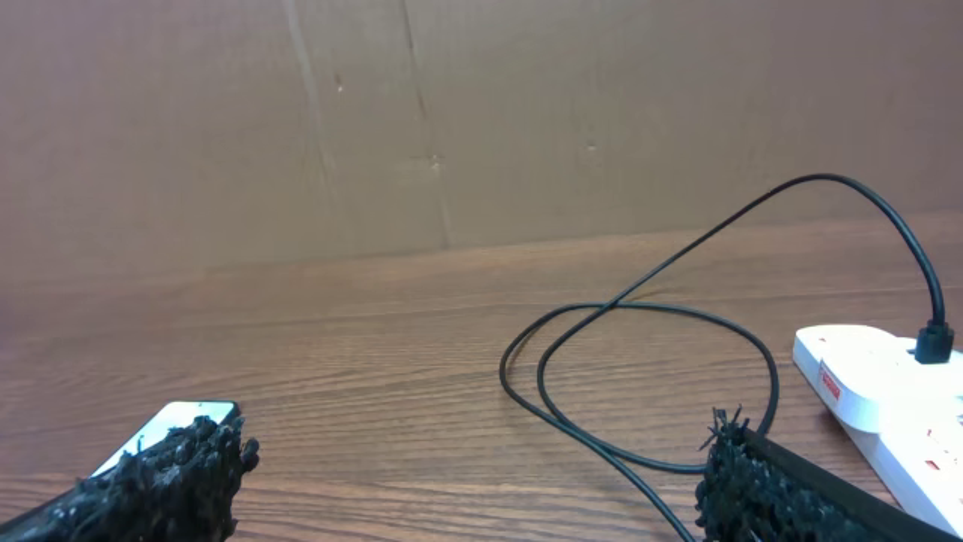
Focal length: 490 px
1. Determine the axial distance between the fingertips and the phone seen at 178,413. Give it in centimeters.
about 24.9 cm
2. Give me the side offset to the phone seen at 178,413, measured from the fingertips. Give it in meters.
0.255 m left
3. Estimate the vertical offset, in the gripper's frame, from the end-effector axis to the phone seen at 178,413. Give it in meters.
0.211 m down
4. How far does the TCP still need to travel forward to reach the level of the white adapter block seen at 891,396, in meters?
about 0.135 m
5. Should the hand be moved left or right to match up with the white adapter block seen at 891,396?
right
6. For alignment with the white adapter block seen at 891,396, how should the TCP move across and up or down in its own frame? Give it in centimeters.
21.9 cm right, then 9.7 cm down
